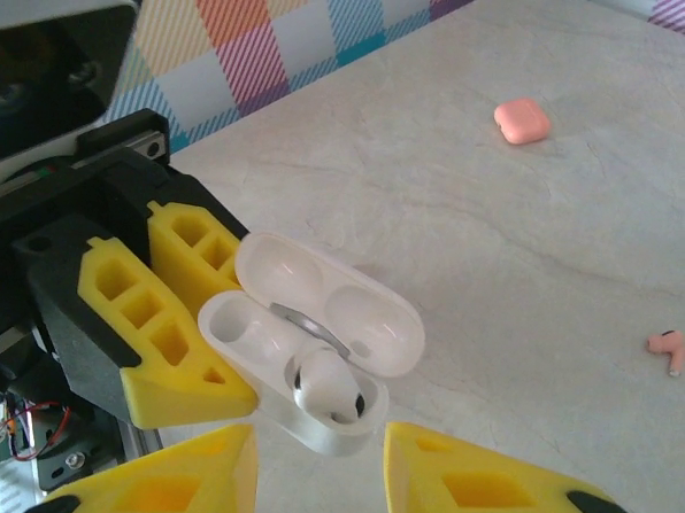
Relative to the pink earbud at x=668, y=343, the white earbud at x=325, y=387 is on the left in the image.
The white charging case at x=292, y=281 lies, in relation to the pink earbud at x=668, y=343, on the left side of it in the image.
Against the pink earbud at x=668, y=343, in depth from the camera, the white earbud at x=325, y=387 is closer.
toward the pink earbud at x=668, y=343, the camera-relative depth direction for the white charging case at x=292, y=281: farther
For the white charging case at x=292, y=281 versus the white earbud at x=325, y=387 in the camera frame, the vertical direction is up.
